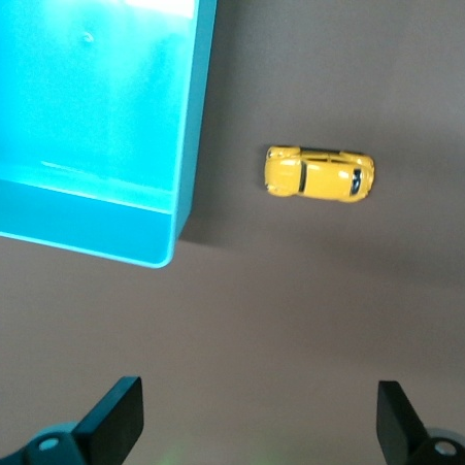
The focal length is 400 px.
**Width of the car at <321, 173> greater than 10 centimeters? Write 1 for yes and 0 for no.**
0

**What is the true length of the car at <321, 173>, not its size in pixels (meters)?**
0.106 meters.

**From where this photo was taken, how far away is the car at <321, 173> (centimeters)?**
37.1 centimeters.

